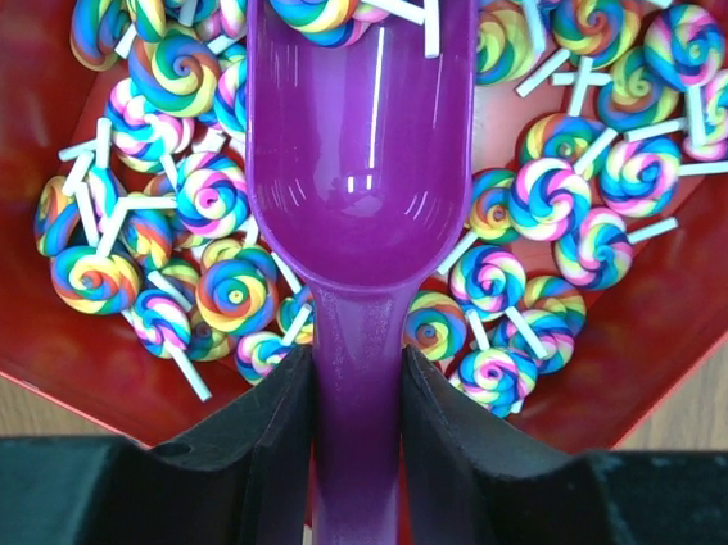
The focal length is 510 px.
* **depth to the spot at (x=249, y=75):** 125 millimetres
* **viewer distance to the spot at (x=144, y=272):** 169 millimetres
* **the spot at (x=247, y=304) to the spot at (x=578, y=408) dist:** 114 millimetres
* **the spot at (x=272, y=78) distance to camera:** 132 millimetres
